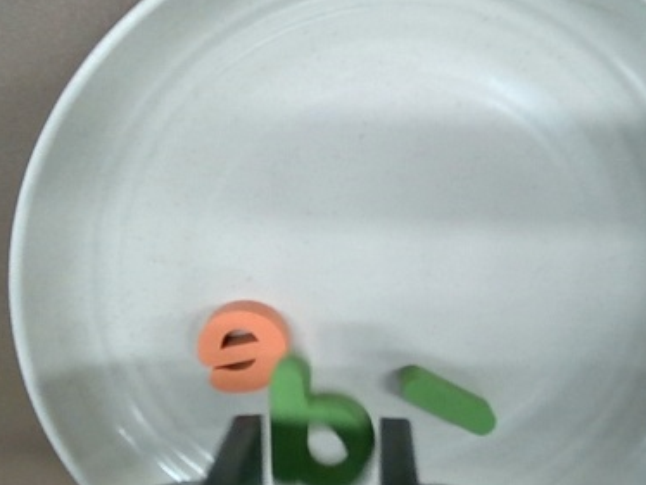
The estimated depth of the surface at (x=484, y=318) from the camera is 19.6 centimeters.
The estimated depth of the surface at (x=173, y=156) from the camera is 17.9 centimeters.
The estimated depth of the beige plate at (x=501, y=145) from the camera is 18.1 centimeters.
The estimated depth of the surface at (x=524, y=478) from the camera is 20.7 centimeters.
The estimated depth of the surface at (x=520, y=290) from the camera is 19.3 centimeters.
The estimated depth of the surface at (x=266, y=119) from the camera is 17.9 centimeters.
